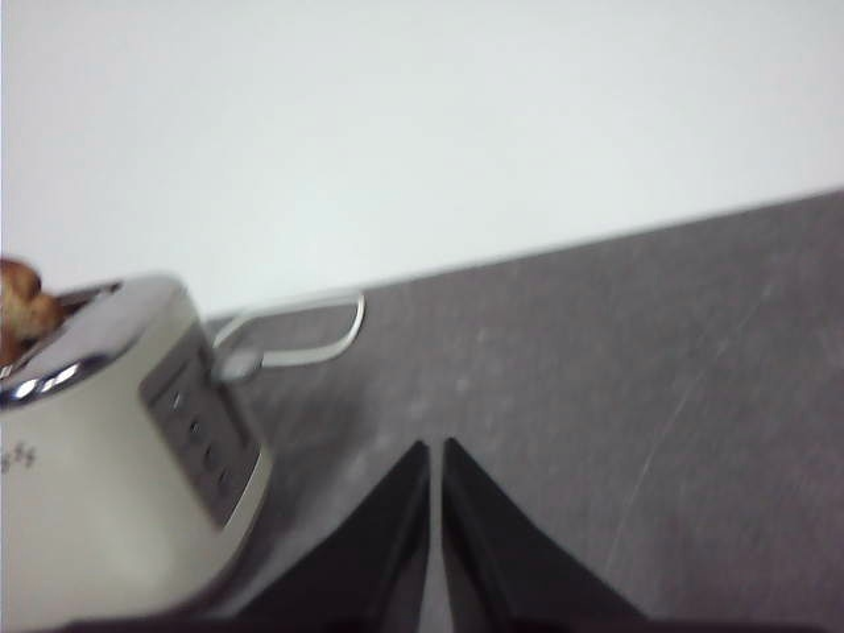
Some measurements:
up or down in the cam view to aim at the toaster
Answer: down
Does the end effector need a leftward or rightward shift to align with the toaster?
Answer: left
The toaster: how far in front of the fingers, along the direction the hand points in inches? Leave out the unit.
Answer: 6.2
